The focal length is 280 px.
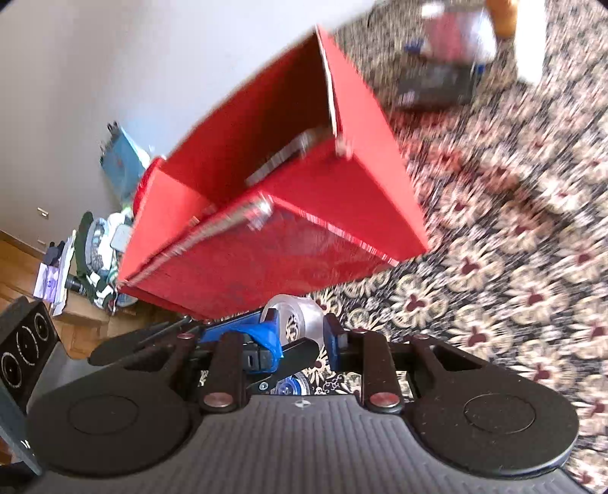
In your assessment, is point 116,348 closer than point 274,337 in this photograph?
No

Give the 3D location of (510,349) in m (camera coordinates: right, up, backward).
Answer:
(0.131, -0.064, -0.136)

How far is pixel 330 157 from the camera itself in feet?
0.407

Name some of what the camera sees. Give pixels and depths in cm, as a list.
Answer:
- patterned carpet (513, 247): 15.8 cm

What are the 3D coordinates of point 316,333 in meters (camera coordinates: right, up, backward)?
(0.006, -0.042, -0.135)

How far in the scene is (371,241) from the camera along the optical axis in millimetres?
183

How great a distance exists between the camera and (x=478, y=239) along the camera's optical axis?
0.585 ft

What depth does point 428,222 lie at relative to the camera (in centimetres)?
21.2

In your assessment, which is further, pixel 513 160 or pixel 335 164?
pixel 513 160

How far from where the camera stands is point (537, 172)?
0.157 metres

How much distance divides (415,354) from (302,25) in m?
0.692

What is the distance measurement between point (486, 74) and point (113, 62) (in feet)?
2.864

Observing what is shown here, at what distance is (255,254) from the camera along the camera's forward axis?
0.193 meters

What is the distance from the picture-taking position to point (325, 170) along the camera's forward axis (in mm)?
131

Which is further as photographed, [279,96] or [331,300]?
[279,96]

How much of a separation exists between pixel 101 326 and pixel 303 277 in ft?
4.140

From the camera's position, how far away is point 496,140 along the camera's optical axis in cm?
19.0

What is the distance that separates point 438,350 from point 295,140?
31.0 centimetres
